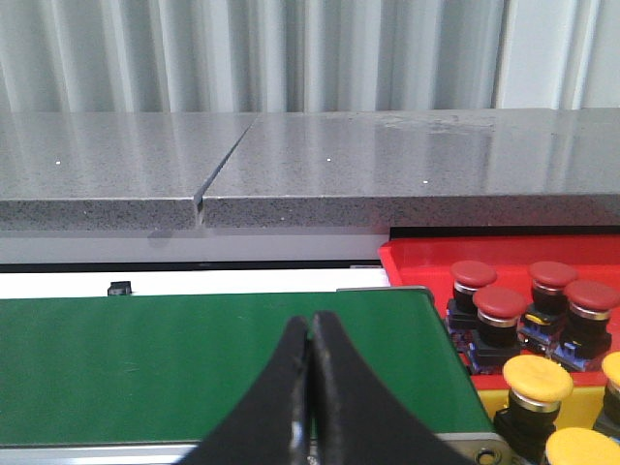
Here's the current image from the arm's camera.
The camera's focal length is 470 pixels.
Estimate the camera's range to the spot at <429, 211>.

about 517 mm

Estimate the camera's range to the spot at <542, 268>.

about 391 mm

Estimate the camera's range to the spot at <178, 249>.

about 556 mm

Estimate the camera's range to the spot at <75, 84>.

about 1025 mm

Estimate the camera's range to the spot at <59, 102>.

about 1062 mm

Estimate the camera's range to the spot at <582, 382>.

about 329 mm

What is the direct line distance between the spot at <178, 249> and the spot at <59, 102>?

about 713 mm

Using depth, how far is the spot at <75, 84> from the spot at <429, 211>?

about 863 mm

